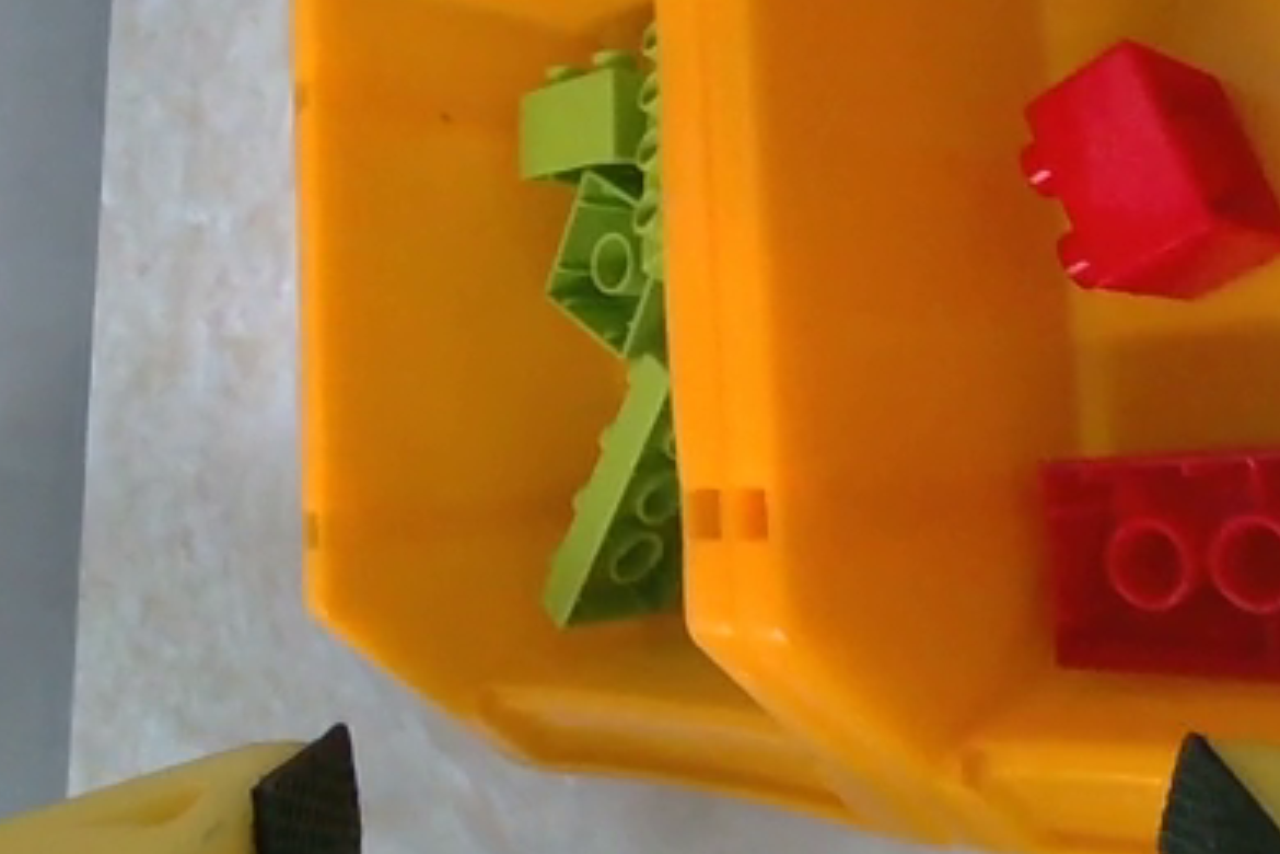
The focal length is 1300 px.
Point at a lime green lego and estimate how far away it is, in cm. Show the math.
Pixel: (585, 123)
Edges: (580, 67), (580, 175)
Apparent size = 175 - 67 = 108 px
True size: about 2.3 cm
Distance from the camera = focal length * true size / apparent size = 1300 * 2.3 / 108 = 27.7 cm
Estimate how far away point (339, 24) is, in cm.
26.6
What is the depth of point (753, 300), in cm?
17.3
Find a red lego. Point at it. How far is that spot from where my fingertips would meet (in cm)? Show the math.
Where the fingertips would meet: pixel (757, 807), depth: about 9.3 cm
Red lego: pixel (1147, 156), depth: about 18.2 cm
Ahead = object depth - fingertip depth = 18.2 - 9.3 = 8.9 cm
Right of the fingertips: about 5.6 cm
Down from the fingertips: about -5.8 cm
Distance = sqrt(ahead^2 + right^2 + down^2) = sqrt(8.9^2 + 5.6^2 + (-5.8)^2) = 12.0 cm
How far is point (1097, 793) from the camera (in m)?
0.175
